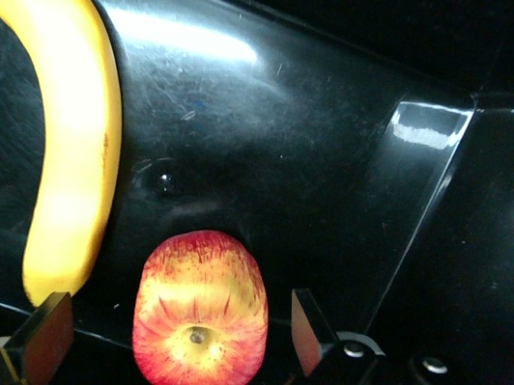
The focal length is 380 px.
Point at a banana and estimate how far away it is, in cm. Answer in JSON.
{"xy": [55, 20], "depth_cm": 16.8}
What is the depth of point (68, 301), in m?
0.15
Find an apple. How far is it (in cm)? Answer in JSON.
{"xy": [199, 334], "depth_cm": 16.5}
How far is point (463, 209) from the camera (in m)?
0.20
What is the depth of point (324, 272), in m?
0.23
